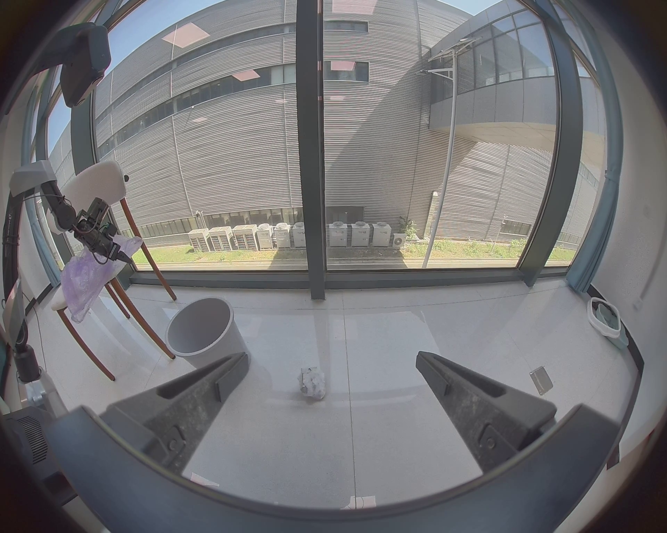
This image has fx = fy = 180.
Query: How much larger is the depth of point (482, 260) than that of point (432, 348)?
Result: 30.7 centimeters
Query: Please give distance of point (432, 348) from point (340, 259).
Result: 58.4 centimeters
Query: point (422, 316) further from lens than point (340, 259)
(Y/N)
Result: N
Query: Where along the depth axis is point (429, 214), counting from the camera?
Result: 77.5 centimeters
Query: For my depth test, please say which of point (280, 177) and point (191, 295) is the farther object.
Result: point (191, 295)
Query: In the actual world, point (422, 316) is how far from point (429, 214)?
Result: 47.7 centimeters
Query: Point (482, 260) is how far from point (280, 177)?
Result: 120.1 centimeters
